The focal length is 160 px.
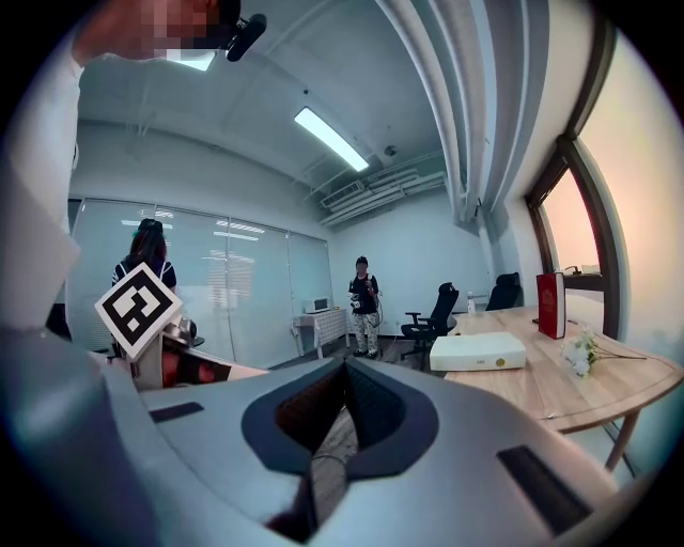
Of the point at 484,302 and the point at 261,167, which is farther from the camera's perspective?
the point at 261,167

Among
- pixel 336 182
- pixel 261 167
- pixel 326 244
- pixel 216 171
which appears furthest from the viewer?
pixel 326 244

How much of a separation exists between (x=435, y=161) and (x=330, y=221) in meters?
2.451

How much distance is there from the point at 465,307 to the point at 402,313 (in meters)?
1.142

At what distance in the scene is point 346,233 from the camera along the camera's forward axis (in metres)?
3.824

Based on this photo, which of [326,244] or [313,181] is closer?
[313,181]

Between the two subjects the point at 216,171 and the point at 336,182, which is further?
the point at 336,182

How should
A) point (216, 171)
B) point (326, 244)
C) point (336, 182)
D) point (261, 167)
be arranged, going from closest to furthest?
point (216, 171) < point (261, 167) < point (336, 182) < point (326, 244)

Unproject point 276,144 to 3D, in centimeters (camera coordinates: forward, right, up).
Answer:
(210.8, -113.1, 219.4)

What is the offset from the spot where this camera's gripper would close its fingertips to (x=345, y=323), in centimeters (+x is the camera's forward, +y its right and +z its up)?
(282.8, 2.6, -80.3)

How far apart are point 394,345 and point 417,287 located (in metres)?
1.129

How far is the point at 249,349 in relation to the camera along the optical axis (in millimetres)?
2142

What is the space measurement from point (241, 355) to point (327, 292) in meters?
2.123

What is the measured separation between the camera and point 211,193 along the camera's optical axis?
6.266 feet

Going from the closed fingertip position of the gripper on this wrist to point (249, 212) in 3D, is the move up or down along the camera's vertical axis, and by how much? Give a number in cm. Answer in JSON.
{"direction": "up", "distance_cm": 116.4}

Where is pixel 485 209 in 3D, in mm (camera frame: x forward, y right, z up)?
(1810, 2058, 985)

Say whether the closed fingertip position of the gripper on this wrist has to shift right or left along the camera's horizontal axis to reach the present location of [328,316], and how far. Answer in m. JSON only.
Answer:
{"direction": "left", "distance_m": 0.256}

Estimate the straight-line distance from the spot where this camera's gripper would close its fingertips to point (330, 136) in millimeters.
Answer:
2276

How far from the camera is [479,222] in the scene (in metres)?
1.832

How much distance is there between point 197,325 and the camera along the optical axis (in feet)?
5.414

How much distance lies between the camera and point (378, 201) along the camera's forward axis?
2935 millimetres

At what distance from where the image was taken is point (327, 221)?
3.582 meters

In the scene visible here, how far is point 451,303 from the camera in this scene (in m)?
1.851

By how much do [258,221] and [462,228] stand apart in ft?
11.524

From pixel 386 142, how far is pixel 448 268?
2.332m

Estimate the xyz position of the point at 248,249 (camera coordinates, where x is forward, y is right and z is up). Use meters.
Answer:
(2.366, -1.556, 0.450)

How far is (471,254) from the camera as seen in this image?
2.259 m
